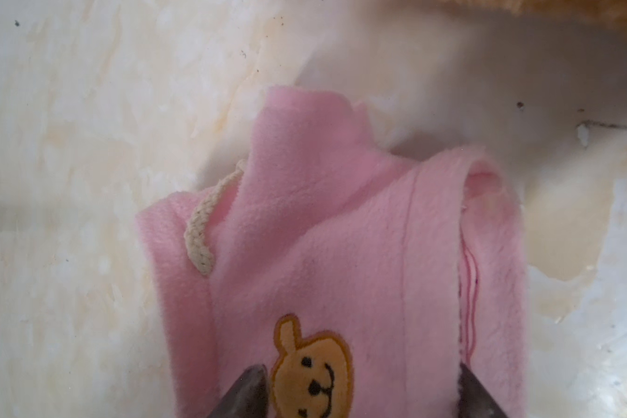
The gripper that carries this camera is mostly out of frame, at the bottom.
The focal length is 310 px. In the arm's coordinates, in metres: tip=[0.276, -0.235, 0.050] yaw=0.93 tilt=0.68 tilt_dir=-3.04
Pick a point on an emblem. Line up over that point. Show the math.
Emblem: pixel (311, 391)
Where the gripper would land: (349, 387)
Offset right in the picture ≈ -0.012 m
Offset up in the picture ≈ -0.003 m
Picture right, in the arm's axes = (cos(yaw), sin(yaw)) = (cos(0.93), sin(0.93)) = (0.598, 0.802)
Picture up, in the arm's axes = (-sin(yaw), cos(yaw)) = (-0.802, 0.598)
Move = offset right × picture right + offset up × picture up = -0.012 × (0.598, 0.802) + (-0.003) × (-0.802, 0.598) = (-0.005, -0.011) m
New position = tip + move = (0.276, -0.235) + (-0.005, -0.011) = (0.271, -0.246) m
Length of the move = √((-0.005)² + (-0.011)²) = 0.012 m
Lined up already (within 0.02 m)? 0.012 < 0.02, so yes
